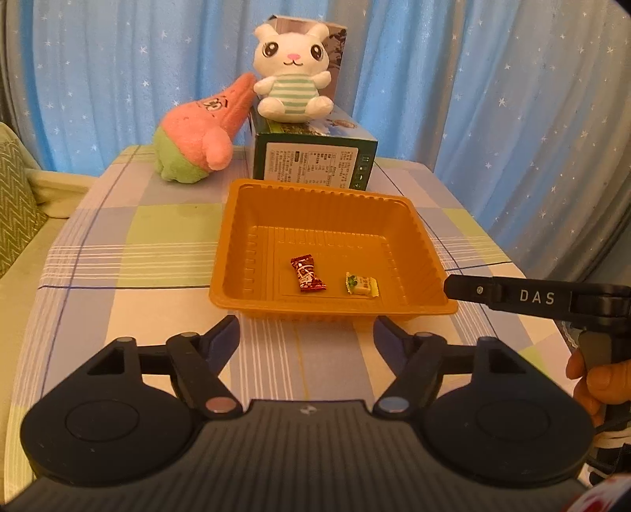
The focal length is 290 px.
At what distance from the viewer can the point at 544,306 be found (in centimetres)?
12.8

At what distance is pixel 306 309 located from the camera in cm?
27.1

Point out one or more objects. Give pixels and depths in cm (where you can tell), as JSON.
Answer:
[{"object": "yellow-green wrapped candy", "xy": [361, 284], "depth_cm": 37.3}, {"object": "green box", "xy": [313, 157], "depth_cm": 45.5}, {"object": "white bunny plush", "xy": [290, 75], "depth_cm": 39.5}, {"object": "red-brown wrapped candy", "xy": [308, 274], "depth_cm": 36.6}, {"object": "orange plastic tray", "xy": [240, 232]}]

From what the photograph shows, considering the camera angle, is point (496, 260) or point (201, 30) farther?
point (201, 30)

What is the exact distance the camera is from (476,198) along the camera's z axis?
836mm

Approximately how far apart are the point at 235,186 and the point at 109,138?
31.46 inches

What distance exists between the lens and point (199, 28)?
1.887 ft

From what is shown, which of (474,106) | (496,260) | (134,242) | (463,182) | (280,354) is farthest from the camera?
(463,182)

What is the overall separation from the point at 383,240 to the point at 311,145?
18.7 centimetres

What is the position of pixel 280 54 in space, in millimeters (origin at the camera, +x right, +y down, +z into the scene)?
(-42, -297, 379)

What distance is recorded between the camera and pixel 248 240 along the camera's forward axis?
408 millimetres

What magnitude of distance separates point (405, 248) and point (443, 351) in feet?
1.128

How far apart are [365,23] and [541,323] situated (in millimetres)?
711

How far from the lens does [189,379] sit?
68mm

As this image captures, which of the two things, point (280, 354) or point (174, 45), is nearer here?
point (280, 354)

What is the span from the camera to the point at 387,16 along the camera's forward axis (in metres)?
0.543

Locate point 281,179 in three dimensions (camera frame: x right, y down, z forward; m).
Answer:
(-0.043, -0.113, 0.468)

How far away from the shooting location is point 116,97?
70.3 centimetres
